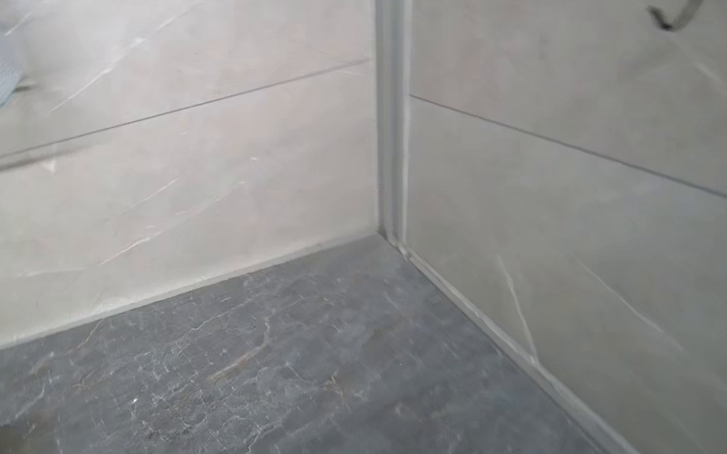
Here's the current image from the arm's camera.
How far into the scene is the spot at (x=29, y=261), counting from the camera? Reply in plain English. The depth of the spot at (x=29, y=261) is 0.454 m.
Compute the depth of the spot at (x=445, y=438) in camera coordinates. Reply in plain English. The image puts the spot at (x=445, y=438) at a depth of 0.355 m.
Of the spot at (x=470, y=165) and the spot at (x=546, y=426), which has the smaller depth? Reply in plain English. Of the two, the spot at (x=470, y=165) and the spot at (x=546, y=426), the one nearest the camera is the spot at (x=546, y=426).
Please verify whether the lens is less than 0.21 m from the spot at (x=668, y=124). No
